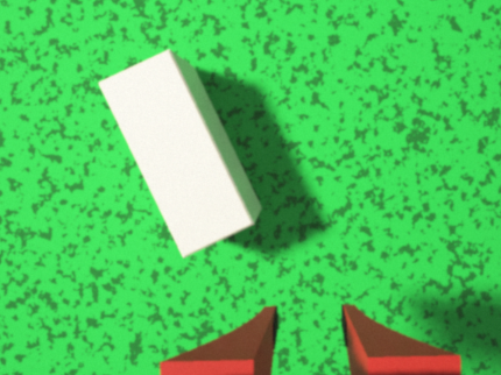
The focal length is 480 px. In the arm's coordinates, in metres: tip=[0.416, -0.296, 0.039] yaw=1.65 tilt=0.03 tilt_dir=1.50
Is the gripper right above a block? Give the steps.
Block: at (182, 150)
Spot straight below the gripper: (304, 254)
Error right in the image: about -0.046 m
Error up in the image: about 0.052 m
Image right, in the arm's axes = (cos(yaw), sin(yaw)) = (cos(1.65), sin(1.65)) = (-0.079, 0.997)
Image up, in the arm's axes = (-sin(yaw), cos(yaw)) = (-0.997, -0.079)
Move = error right * image right + error up * image up = -0.046 * (-0.079, 0.997) + 0.052 * (-0.997, -0.079) = (-0.048, -0.050) m
New position = tip + move = (0.416, -0.296) + (-0.048, -0.050) = (0.368, -0.346) m
Length of the move = sqrt((-0.048)^2 + (-0.050)^2) = 0.069 m
Lined up (within 0.02 m)? 0.069 >= 0.02, so no
